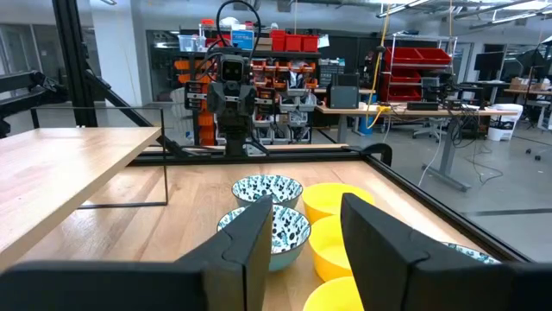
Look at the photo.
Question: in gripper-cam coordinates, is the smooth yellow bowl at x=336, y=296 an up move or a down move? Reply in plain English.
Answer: In the camera picture, the vertical way to aim at the smooth yellow bowl at x=336, y=296 is down.

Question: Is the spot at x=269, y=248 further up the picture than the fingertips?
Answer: No.

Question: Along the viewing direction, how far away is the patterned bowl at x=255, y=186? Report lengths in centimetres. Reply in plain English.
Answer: The patterned bowl at x=255, y=186 sits 51.8 centimeters from the camera.

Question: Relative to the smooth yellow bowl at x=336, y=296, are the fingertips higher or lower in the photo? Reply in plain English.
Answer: The fingertips are higher in the photo.

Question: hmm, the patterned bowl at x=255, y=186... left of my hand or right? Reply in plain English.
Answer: With respect to the fingers, the patterned bowl at x=255, y=186 is located on the left.

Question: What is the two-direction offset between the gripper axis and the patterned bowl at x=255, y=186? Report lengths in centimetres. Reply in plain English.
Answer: In the gripper's frame, pointing the fingers straight at the patterned bowl at x=255, y=186 calls for a shift of 5.2 centimeters to the left and 17.6 centimeters down.

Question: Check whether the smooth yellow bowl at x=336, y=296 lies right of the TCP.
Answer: Yes

